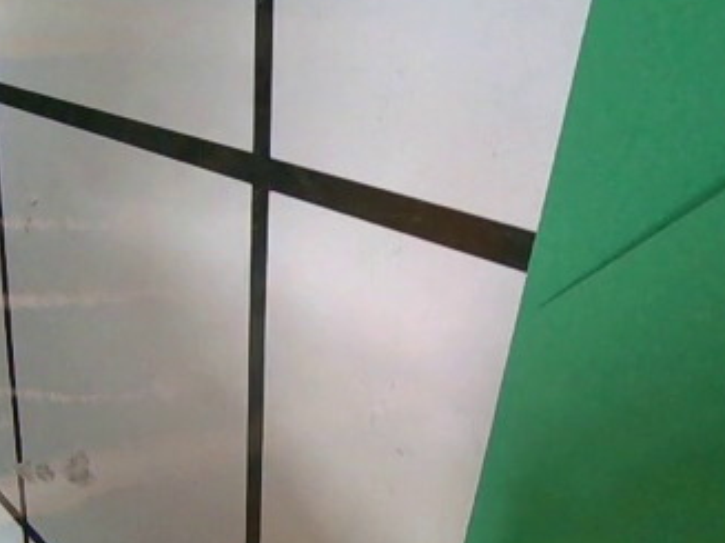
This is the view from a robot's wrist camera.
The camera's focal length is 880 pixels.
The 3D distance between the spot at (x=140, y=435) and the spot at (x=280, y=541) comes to 4.3 cm.
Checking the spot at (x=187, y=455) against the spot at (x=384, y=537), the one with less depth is the spot at (x=384, y=537).
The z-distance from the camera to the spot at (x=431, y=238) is 9.3 cm.
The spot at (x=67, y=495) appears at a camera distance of 19.0 cm.
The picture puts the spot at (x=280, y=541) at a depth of 12.4 cm.
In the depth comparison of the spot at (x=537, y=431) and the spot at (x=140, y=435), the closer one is the spot at (x=537, y=431).
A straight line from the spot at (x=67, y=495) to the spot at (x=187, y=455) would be 6.1 cm long.
